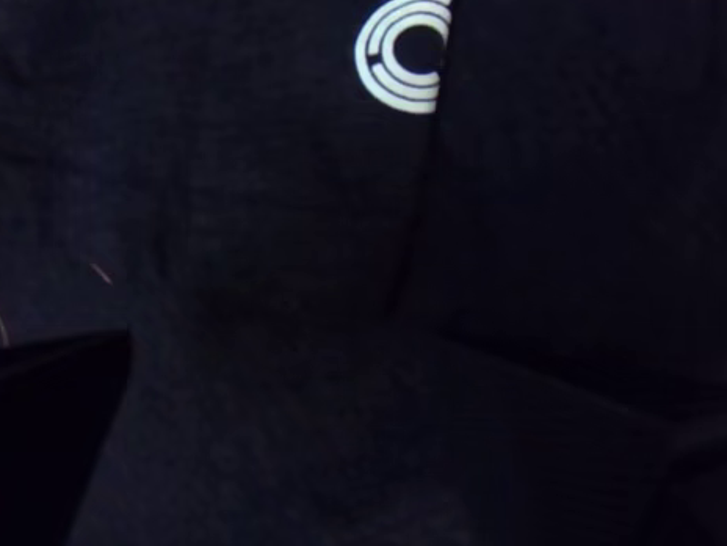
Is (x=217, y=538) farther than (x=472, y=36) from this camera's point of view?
Yes

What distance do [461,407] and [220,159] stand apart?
0.078 meters

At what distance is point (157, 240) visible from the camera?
0.123 meters

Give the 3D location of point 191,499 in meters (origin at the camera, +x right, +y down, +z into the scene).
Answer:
(-0.043, 0.062, 0.130)

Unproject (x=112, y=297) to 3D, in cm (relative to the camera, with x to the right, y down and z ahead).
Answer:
(-6.3, 0.7, 12.6)

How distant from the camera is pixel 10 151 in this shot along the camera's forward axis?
4.81 inches

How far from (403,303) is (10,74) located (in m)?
0.121

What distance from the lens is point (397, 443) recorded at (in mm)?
120

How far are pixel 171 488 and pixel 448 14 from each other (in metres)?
0.136

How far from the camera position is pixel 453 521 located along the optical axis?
118mm

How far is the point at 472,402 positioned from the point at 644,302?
0.044m

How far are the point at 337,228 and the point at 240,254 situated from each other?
2.3 centimetres

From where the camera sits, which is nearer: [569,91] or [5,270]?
[569,91]

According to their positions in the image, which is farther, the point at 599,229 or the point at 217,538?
the point at 217,538

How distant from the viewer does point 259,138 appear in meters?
0.117

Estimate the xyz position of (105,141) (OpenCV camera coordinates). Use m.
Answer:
(-0.065, -0.032, 0.122)

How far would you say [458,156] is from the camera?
111mm

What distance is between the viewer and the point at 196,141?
119 mm

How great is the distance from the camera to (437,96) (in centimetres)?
11.1

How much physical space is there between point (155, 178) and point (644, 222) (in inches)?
4.47

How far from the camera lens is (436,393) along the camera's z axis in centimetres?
11.8
